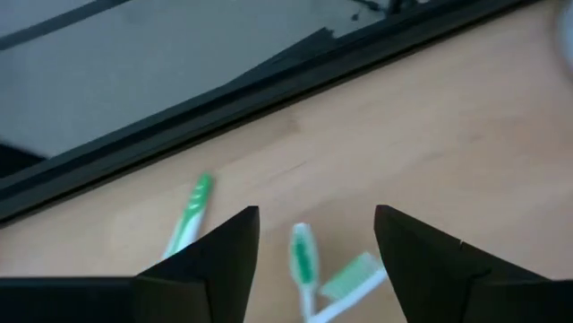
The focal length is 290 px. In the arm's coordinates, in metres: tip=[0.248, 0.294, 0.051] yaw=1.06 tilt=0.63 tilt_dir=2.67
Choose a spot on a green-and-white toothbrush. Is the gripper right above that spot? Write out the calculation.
Green-and-white toothbrush: at (303, 245)
Going straight down, the gripper lands at: (309, 226)
Error right in the picture ≈ -0.004 m
Error up in the picture ≈ -0.011 m
Picture right, in the arm's axes = (cos(yaw), sin(yaw)) = (cos(1.06), sin(1.06)) = (0.489, 0.872)
Picture up, in the arm's axes = (-sin(yaw), cos(yaw)) = (-0.872, 0.489)
Move = error right · picture right + error up · picture up = -0.004 · (0.489, 0.872) + (-0.011) · (-0.872, 0.489) = (0.008, -0.009) m
New position = tip + move = (0.248, 0.294) + (0.008, -0.009) = (0.256, 0.285) m
Distance to move = √(0.008² + (-0.009)²) = 0.012 m
Lined up (within 0.02 m)? 0.012 < 0.02, so yes
